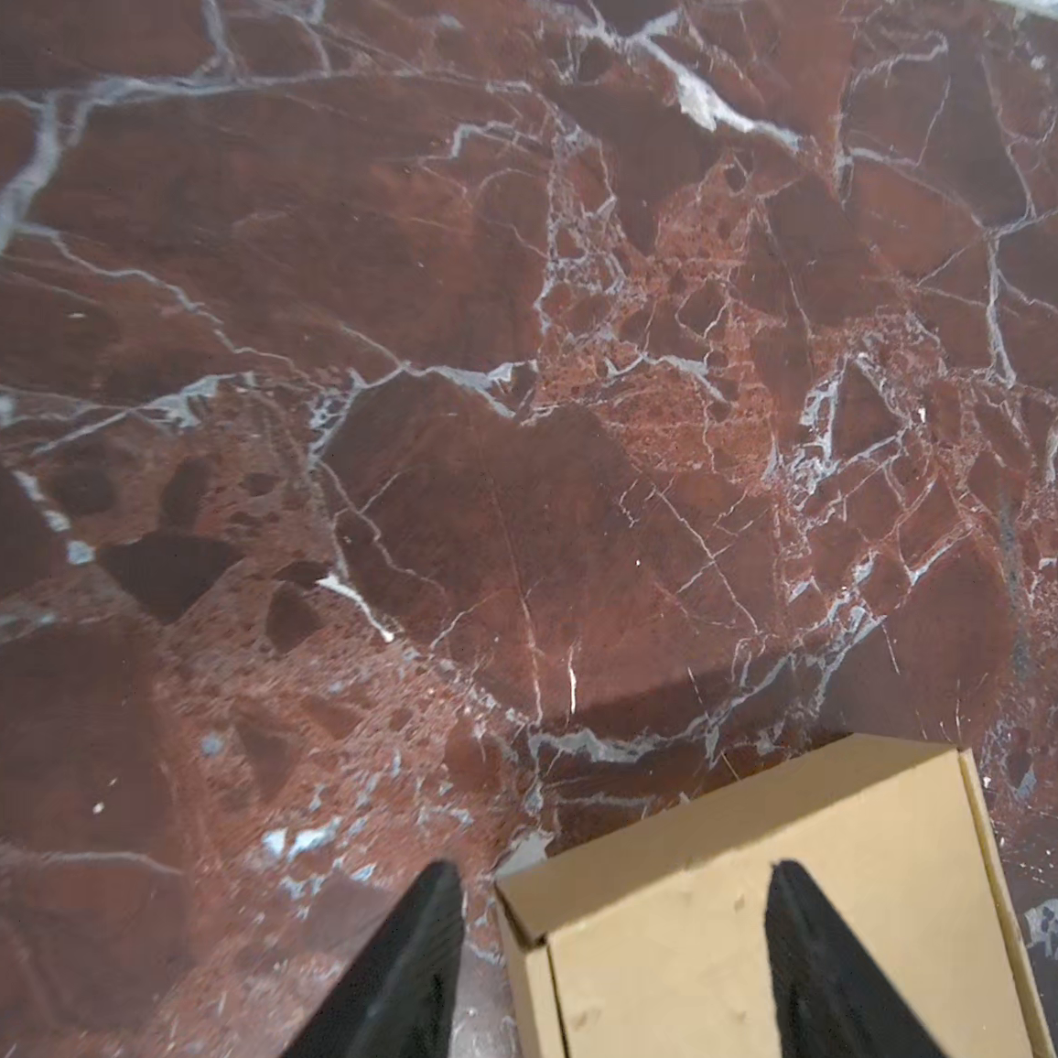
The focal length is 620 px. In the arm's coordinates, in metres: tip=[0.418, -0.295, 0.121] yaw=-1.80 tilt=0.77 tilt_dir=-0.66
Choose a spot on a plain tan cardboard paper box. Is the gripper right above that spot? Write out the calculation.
Plain tan cardboard paper box: pixel (634, 940)
Where the gripper would land: (480, 798)
Gap right in the picture: about 0.031 m
Gap up in the picture: about -0.028 m
Picture right, in the arm's axes = (cos(yaw), sin(yaw)) = (cos(-1.80), sin(-1.80)) = (-0.227, -0.974)
Picture up, in the arm's axes = (-sin(yaw), cos(yaw)) = (0.974, -0.227)
Move = gap right * picture right + gap up * picture up = 0.031 * (-0.227, -0.974) + (-0.028) * (0.974, -0.227) = (-0.034, -0.024) m
Goal = tip + move = (0.418, -0.295) + (-0.034, -0.024) = (0.384, -0.319) m
Length of the move = sqrt((-0.034)^2 + (-0.024)^2) = 0.042 m
Lined up (within 0.02 m)? 0.042 >= 0.02, so no
